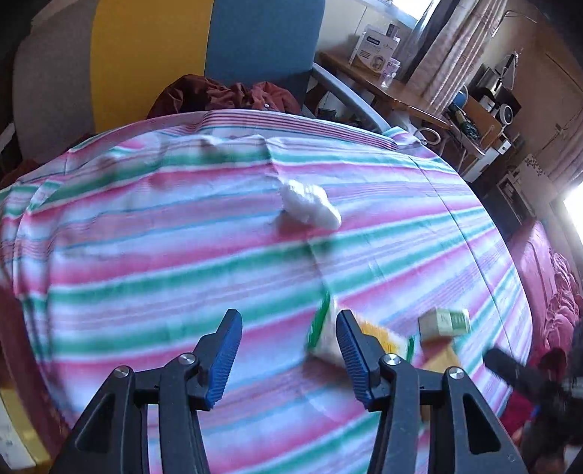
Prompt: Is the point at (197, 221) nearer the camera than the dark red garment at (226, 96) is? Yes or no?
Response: yes

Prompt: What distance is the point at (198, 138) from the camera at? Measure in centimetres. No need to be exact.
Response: 24

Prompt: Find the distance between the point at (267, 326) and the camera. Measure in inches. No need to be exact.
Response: 7

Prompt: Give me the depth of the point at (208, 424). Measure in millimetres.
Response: 121

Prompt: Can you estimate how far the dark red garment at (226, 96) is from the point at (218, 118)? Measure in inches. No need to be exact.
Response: 7

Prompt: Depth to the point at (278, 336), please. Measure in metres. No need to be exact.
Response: 0.18

